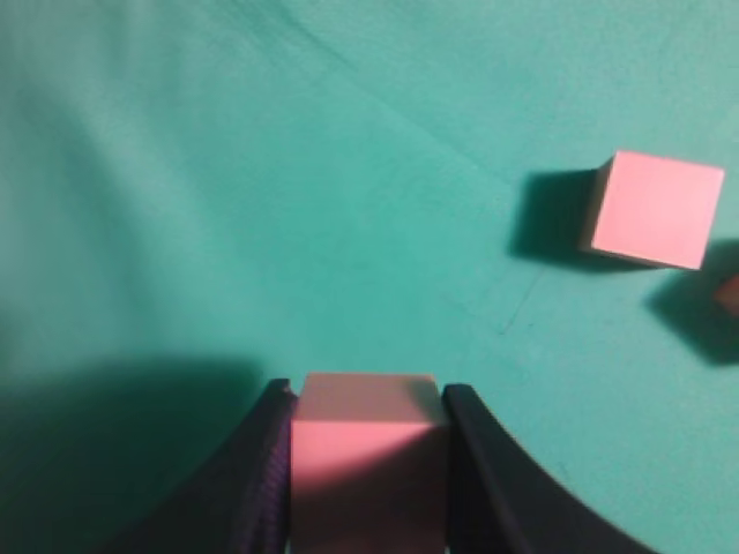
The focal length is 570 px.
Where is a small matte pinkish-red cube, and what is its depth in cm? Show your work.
Pixel: (371, 433)
Endpoints: (291, 463), (446, 463)
Size in pixels = 446 - 291 = 155 px
True size ≈ 2.8 cm
Depth = focal length * true size / size in pixels = 570 * 2.8 / 155 = 10.3 cm
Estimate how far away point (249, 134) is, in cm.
23.3
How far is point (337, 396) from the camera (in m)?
0.115
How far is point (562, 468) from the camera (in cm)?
20.4
